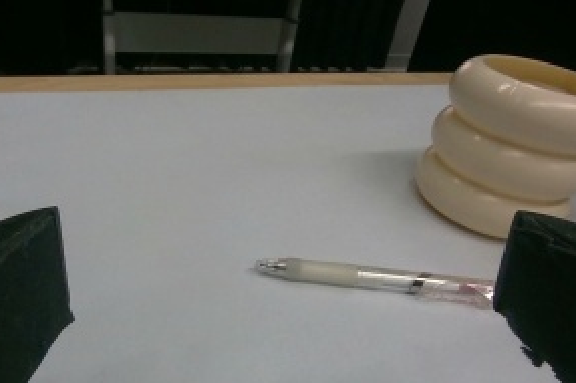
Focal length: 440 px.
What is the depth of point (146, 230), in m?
0.255
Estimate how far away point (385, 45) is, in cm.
231.4
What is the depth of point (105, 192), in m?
0.281
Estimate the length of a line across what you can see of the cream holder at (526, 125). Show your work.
True span ≈ 12.7 cm
Edges: (491, 235), (559, 66)
Span in pixels = √((559 − 491)² + (235 − 66)²) = 182 px
